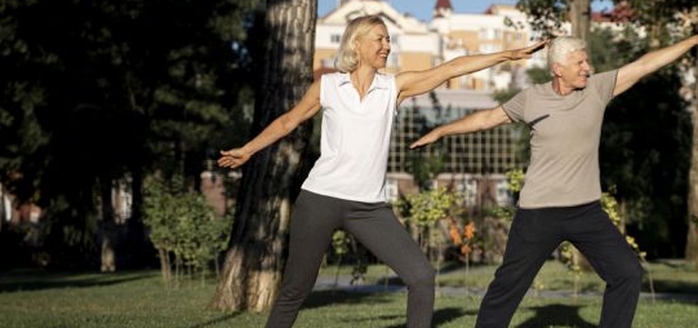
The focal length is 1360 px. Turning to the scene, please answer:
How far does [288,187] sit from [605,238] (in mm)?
6535

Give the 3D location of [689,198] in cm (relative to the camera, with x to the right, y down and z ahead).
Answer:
(731, 73, 2901)

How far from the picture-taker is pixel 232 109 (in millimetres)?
44748

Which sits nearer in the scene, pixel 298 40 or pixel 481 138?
pixel 298 40

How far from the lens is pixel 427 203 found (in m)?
19.9

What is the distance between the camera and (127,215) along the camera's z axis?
50.7 meters

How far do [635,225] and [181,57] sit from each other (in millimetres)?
15693

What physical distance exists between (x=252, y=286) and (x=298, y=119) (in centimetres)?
746

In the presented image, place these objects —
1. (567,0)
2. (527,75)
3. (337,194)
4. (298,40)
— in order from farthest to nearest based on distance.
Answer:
(527,75) > (567,0) > (298,40) > (337,194)

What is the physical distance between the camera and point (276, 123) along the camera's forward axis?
7906 millimetres

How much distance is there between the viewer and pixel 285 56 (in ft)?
48.0

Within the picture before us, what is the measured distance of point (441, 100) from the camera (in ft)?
172

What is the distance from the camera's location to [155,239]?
23098 mm

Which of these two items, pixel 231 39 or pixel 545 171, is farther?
pixel 231 39

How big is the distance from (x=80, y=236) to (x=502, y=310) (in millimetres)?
32301

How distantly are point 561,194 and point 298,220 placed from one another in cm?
184

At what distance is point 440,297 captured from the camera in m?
18.8

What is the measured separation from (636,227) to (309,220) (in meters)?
37.3

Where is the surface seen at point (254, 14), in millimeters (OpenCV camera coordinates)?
(-3305, -5229, 47758)

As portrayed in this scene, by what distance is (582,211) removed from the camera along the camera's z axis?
8647mm

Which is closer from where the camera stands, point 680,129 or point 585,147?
point 585,147

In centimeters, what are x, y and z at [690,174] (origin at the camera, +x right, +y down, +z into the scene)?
(739, 24, 2921)

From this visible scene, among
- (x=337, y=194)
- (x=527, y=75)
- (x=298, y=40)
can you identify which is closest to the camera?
(x=337, y=194)
